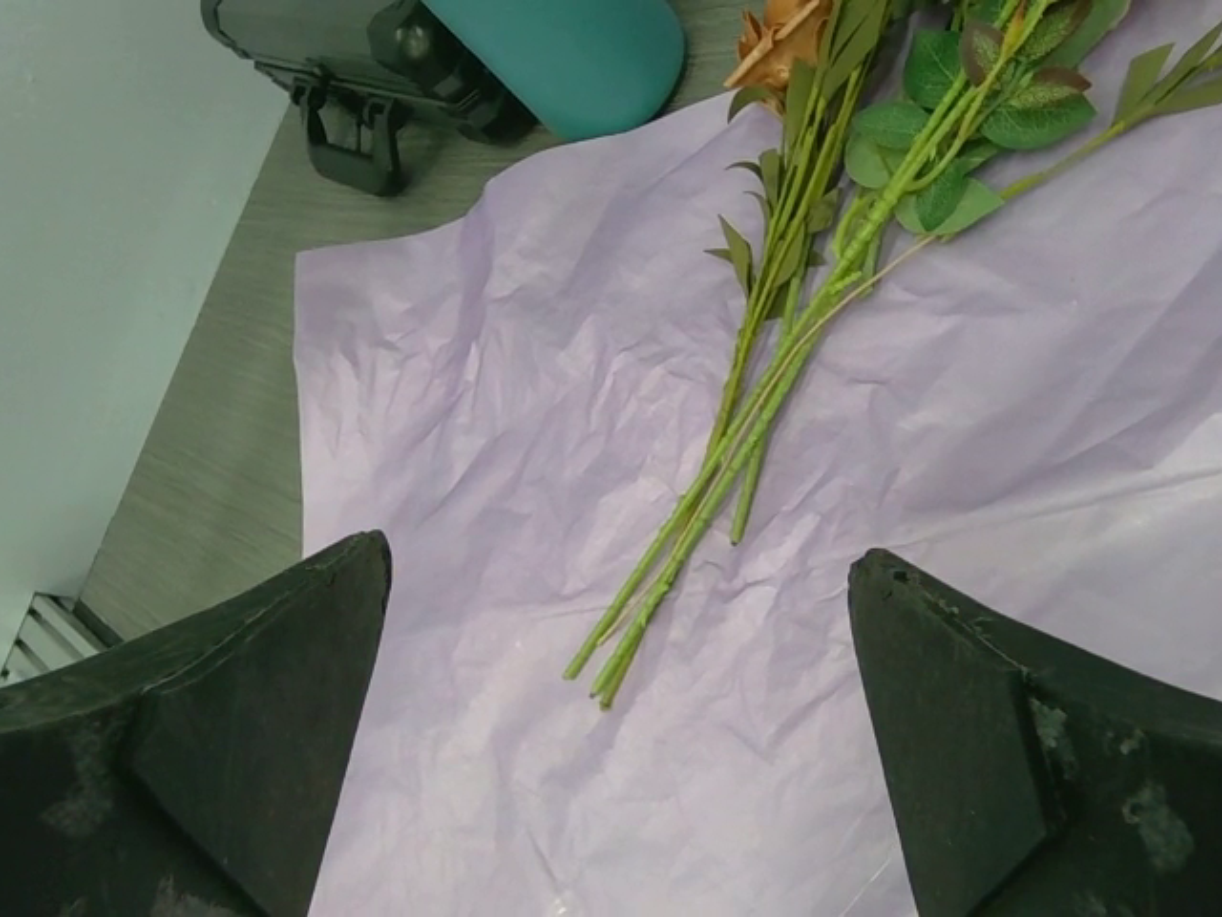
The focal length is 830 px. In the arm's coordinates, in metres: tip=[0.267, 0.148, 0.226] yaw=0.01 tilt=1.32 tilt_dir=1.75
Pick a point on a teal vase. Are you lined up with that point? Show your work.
Teal vase: pixel (583, 56)
Spot straight below the gripper: (928, 681)
Error right in the image ≈ -0.118 m
Error up in the image ≈ 0.320 m
Image right, in the arm's axes = (cos(yaw), sin(yaw)) = (cos(0.01), sin(0.01)) = (1.000, 0.010)
Image up, in the arm's axes = (-sin(yaw), cos(yaw)) = (-0.010, 1.000)
Move = error right × image right + error up × image up = -0.118 × (1.000, 0.010) + 0.320 × (-0.010, 1.000) = (-0.121, 0.319) m
New position = tip + move = (0.267, 0.148) + (-0.121, 0.319) = (0.146, 0.467) m
Distance to move = √((-0.121)² + 0.319²) = 0.341 m
Lined up (within 0.02 m)? 0.341 ≥ 0.02, so no
